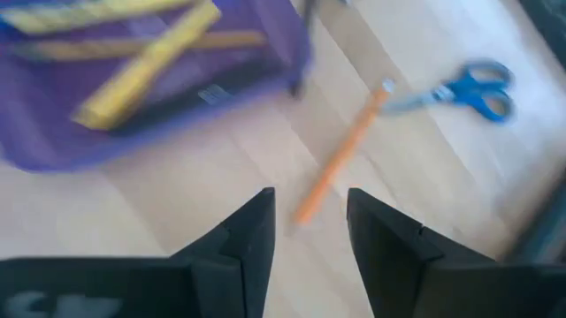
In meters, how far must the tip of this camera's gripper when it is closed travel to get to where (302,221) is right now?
0.136

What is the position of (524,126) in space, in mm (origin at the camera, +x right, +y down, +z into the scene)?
(303, -39, 355)

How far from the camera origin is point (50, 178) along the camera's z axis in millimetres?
189

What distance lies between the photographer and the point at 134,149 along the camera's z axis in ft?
0.685

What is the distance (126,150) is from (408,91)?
274 mm

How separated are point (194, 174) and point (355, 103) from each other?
16.4 cm

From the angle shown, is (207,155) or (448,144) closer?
(207,155)

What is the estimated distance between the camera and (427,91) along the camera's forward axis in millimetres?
313

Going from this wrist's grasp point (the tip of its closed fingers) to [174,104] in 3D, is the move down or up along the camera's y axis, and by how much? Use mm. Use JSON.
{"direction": "up", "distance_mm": 60}

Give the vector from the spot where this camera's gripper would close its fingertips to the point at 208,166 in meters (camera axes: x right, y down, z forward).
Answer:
(-0.069, -0.012, 0.115)

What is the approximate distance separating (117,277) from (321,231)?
22.3 cm

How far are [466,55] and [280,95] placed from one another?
0.252m

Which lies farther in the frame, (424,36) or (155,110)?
(424,36)

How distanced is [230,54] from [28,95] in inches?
5.77

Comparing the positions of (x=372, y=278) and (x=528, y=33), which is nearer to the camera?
(x=372, y=278)

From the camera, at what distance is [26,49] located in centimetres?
19.8

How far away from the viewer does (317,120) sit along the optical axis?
26.3 centimetres

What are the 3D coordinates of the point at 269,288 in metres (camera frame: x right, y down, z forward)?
(-0.011, 0.102, 0.222)

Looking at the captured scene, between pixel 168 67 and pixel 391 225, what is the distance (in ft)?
0.695

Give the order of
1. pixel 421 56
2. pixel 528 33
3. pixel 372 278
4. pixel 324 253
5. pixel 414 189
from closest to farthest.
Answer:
pixel 372 278, pixel 324 253, pixel 414 189, pixel 421 56, pixel 528 33

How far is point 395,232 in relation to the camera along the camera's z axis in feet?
0.235

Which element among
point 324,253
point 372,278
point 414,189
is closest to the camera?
point 372,278

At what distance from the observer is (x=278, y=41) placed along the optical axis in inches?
10.35

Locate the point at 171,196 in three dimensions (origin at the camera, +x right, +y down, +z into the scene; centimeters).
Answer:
(-8.3, 2.9, 21.1)

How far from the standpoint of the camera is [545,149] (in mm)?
359

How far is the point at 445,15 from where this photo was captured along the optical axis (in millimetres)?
345

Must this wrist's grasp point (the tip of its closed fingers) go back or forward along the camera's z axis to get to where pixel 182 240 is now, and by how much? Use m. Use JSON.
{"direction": "forward", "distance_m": 0.099}
